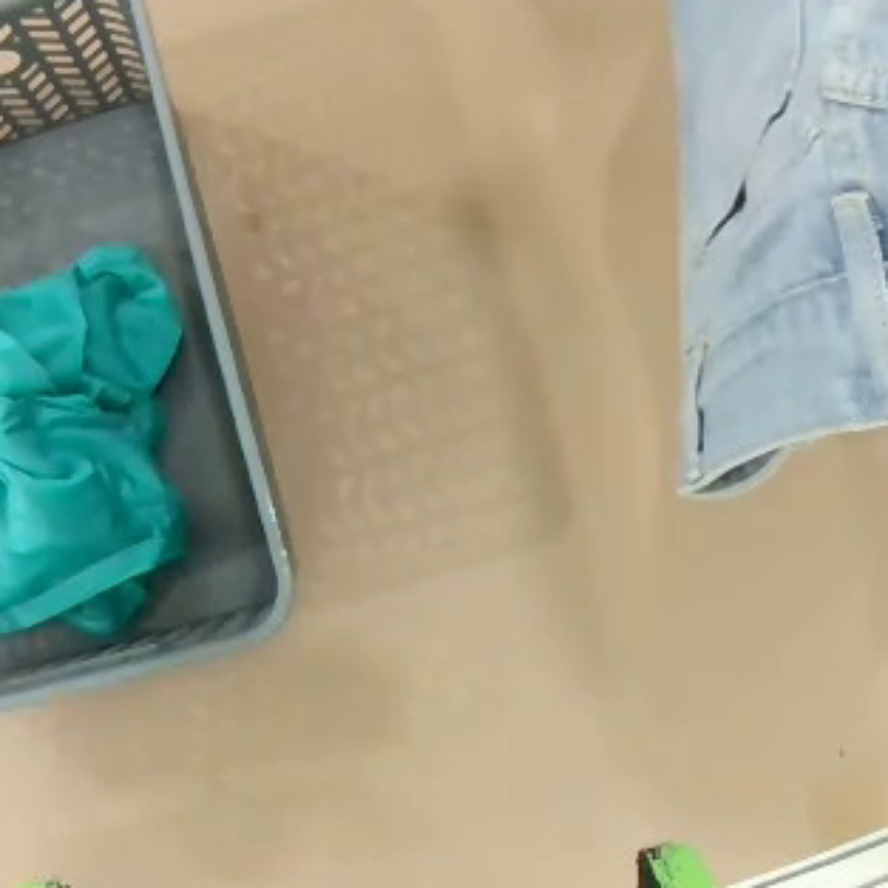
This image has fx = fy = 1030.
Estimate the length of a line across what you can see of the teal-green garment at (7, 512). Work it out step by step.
Real size ~ 16.0 cm
Endpoints: (4, 292), (9, 632)
Apparent size = sqrt((9 - 4)**2 + (632 - 292)**2) = 340 px
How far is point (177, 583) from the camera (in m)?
0.518
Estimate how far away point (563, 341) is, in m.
0.507
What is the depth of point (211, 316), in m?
0.391
